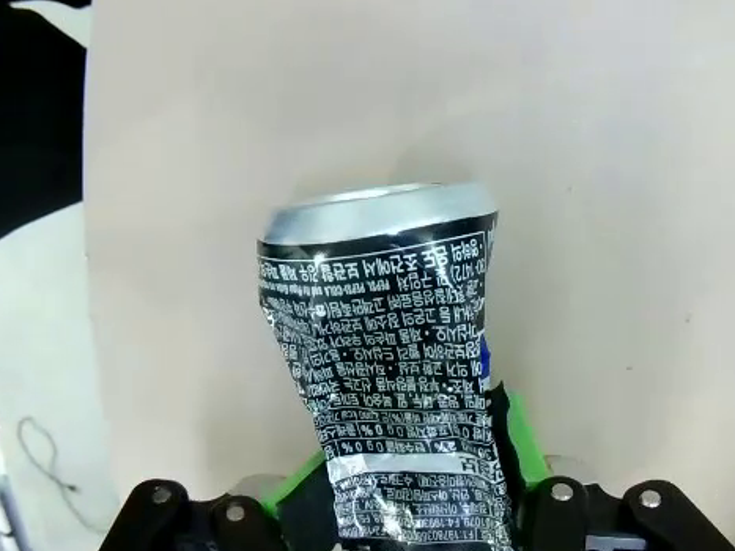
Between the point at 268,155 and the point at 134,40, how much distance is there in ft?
0.182

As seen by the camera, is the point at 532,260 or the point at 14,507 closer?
the point at 532,260

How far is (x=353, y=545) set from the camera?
11.5 centimetres

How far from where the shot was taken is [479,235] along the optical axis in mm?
107

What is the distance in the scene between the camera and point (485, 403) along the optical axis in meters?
0.108

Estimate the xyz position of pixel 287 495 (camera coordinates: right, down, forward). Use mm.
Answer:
(-17, 45, 110)

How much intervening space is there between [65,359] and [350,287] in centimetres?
135.1

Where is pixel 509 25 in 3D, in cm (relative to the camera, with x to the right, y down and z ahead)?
(3.5, -6.4, 13.3)

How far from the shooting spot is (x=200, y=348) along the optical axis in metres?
0.168

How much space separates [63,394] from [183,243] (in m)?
1.334

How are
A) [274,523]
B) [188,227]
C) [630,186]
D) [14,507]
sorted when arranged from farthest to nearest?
[14,507] > [188,227] > [630,186] > [274,523]

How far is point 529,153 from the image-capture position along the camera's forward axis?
0.140 metres

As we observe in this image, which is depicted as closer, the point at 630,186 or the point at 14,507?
the point at 630,186

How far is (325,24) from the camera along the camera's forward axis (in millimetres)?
140

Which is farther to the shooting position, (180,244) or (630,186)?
(180,244)

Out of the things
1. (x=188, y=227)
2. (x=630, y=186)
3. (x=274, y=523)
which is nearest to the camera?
(x=274, y=523)

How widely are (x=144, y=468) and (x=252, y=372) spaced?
61 millimetres

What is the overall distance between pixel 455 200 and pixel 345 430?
4.9 cm

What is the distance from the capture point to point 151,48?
14.8cm

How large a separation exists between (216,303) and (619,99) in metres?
0.125

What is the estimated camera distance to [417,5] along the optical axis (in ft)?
0.443

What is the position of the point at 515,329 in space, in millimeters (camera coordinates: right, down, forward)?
(40, 15, 151)

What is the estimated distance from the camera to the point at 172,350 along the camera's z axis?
169 mm
